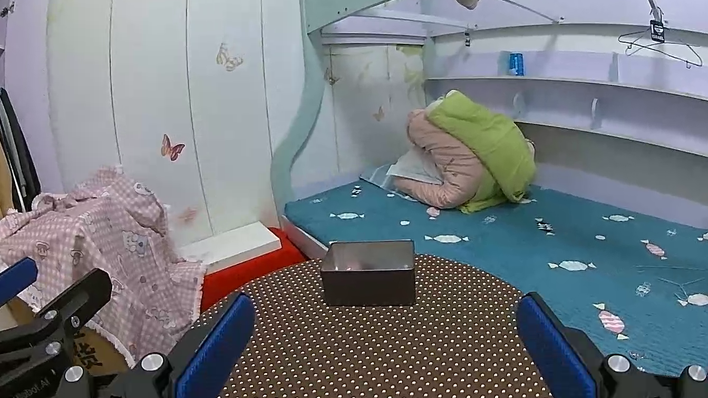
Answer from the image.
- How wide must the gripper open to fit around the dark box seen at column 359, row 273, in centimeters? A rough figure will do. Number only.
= 14
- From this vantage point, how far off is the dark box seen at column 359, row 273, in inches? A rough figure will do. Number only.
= 19
